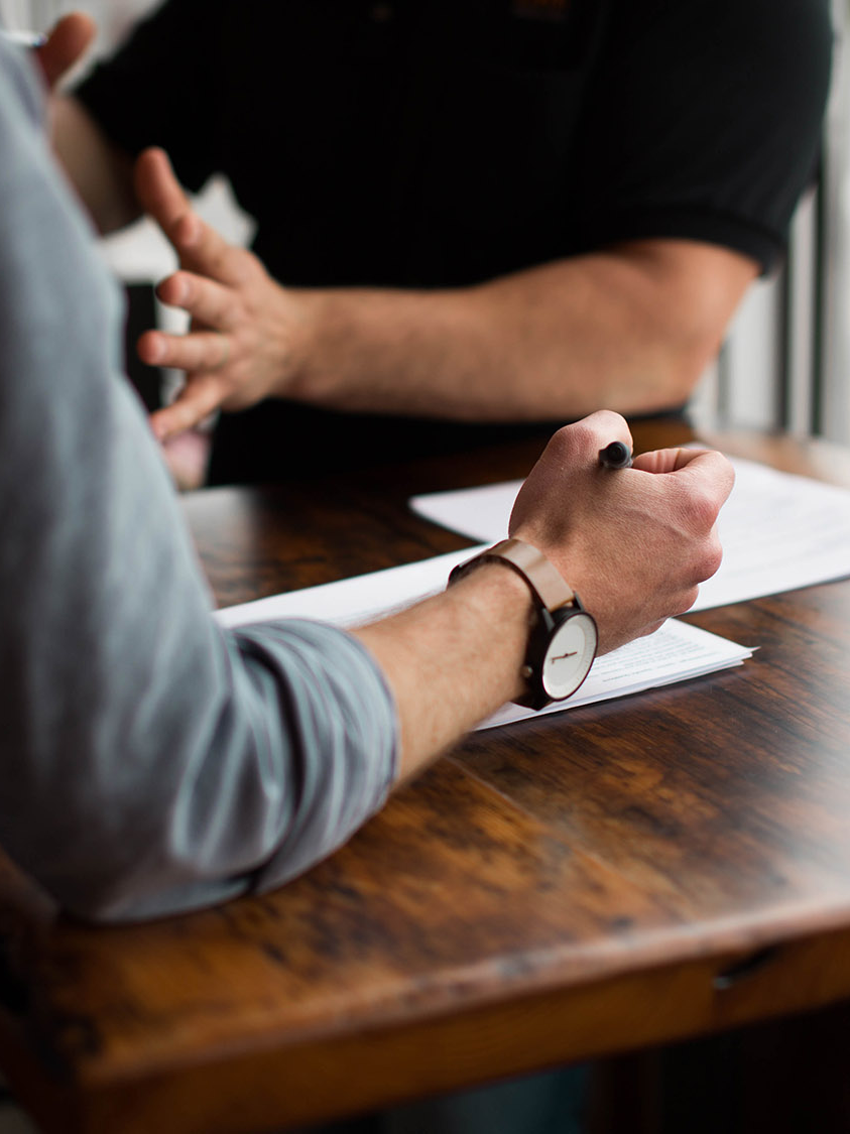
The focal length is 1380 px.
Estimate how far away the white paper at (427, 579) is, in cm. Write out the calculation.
Endpoints: (219, 612), (748, 656)
Physical size ≈ 36.8 cm
Size in the image = √((748 − 219)² + (656 − 612)²) = 531 px
Depth = focal length × physical size ÷ size in the image = 1380 × 36.8 ÷ 531 = 95.6 cm
